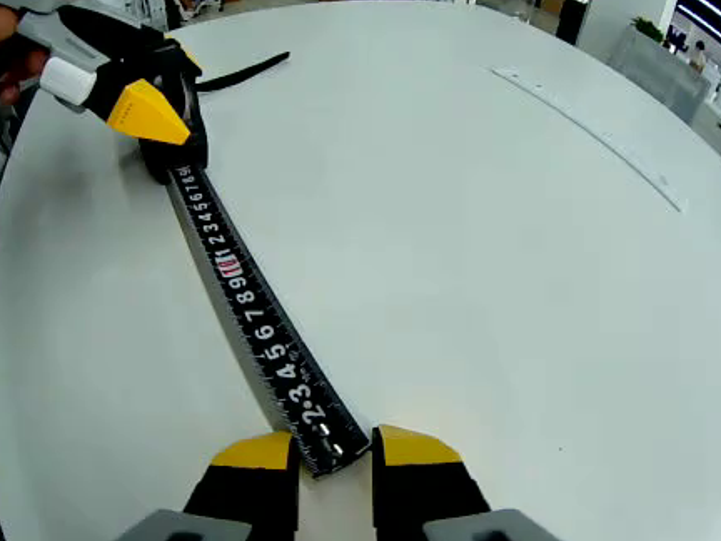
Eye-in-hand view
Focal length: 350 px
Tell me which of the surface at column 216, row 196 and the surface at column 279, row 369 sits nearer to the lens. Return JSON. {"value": "surface at column 279, row 369"}
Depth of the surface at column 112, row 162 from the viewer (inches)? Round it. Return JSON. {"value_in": 9}
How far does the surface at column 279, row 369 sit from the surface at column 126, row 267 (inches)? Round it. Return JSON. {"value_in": 4}
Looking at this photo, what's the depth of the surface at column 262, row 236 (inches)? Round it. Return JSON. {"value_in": 7}
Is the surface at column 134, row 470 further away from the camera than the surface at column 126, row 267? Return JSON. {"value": false}
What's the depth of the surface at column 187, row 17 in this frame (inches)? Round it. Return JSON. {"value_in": 109}
